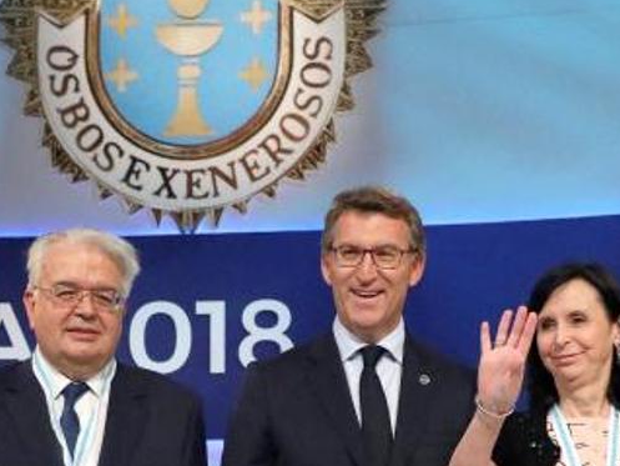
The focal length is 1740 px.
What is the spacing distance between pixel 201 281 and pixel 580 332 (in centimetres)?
226

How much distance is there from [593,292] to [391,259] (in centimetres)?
38

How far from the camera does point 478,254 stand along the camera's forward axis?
5139mm

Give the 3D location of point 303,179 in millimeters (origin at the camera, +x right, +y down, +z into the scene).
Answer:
(-19, -161, 5262)

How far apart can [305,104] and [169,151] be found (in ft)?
1.43

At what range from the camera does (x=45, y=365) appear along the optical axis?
3.29 meters

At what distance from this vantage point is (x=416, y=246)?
10.8 ft

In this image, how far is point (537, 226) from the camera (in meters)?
5.11

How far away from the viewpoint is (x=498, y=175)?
5.18 meters

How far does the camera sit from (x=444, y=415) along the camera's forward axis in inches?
127

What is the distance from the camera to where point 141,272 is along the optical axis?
17.3 ft

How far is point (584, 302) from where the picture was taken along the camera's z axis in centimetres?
319

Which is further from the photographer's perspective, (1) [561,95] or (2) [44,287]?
(1) [561,95]

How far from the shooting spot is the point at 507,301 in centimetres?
511

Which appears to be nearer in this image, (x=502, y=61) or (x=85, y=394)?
(x=85, y=394)

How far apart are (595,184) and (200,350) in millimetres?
1275

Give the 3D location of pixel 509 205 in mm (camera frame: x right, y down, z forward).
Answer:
(591, -81, 5163)

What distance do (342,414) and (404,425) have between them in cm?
12

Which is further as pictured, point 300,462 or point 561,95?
point 561,95

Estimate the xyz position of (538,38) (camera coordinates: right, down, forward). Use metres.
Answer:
(0.68, -0.58, 5.23)

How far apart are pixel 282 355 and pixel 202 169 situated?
6.66 feet
